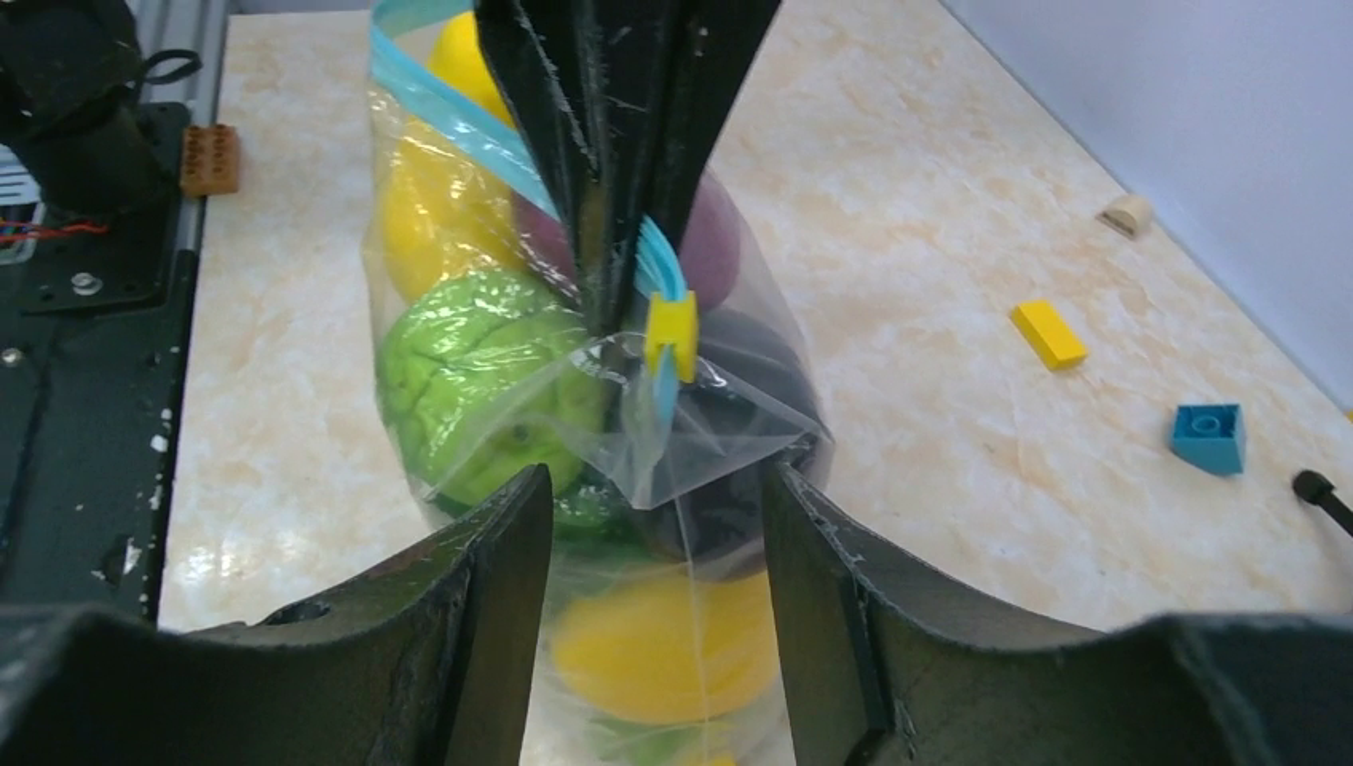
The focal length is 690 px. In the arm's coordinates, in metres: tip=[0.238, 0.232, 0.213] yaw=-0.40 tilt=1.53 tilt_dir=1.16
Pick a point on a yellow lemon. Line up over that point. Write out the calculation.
Yellow lemon: pixel (664, 658)
Going straight down, the gripper lands at: (654, 500)
Error right in the picture ≈ 0.012 m
Error up in the picture ≈ -0.015 m
Picture right, in the arm's axes = (cos(yaw), sin(yaw)) = (cos(-0.40), sin(-0.40)) = (0.921, -0.389)
Picture up, in the arm's axes = (-sin(yaw), cos(yaw)) = (0.389, 0.921)
Move = error right × picture right + error up × picture up = 0.012 × (0.921, -0.389) + (-0.015) × (0.389, 0.921) = (0.005, -0.018) m
New position = tip + move = (0.238, 0.232) + (0.005, -0.018) = (0.243, 0.214) m
Length of the move = √(0.005² + (-0.018)²) = 0.019 m
Lined up before moving (within 0.02 m)? 0.019 < 0.02, so yes
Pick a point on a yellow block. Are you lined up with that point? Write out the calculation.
Yellow block: pixel (1045, 331)
Going straight down, the gripper lands at: (654, 500)
Error right in the picture ≈ 0.277 m
Error up in the picture ≈ 0.234 m
Picture right, in the arm's axes = (cos(yaw), sin(yaw)) = (cos(-0.40), sin(-0.40)) = (0.921, -0.389)
Picture up, in the arm's axes = (-sin(yaw), cos(yaw)) = (0.389, 0.921)
Move = error right × picture right + error up × picture up = 0.277 × (0.921, -0.389) + 0.234 × (0.389, 0.921) = (0.346, 0.108) m
New position = tip + move = (0.238, 0.232) + (0.346, 0.108) = (0.584, 0.340) m
Length of the move = √(0.346² + 0.108²) = 0.362 m
Lined up (within 0.02 m)? 0.362 ≥ 0.02, so no
